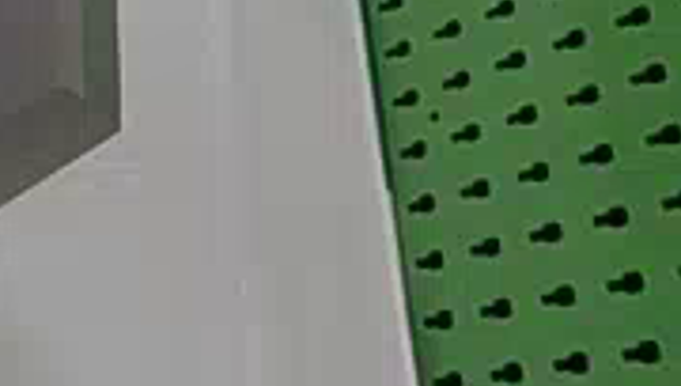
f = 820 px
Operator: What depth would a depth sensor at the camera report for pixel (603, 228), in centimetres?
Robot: ~61.7cm.
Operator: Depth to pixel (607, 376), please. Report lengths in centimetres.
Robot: ~59.2cm.
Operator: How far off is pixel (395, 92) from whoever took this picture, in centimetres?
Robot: ~73.9cm.
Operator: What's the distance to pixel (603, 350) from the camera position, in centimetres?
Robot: ~59.8cm.
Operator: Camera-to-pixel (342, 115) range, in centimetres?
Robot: ~68.5cm.
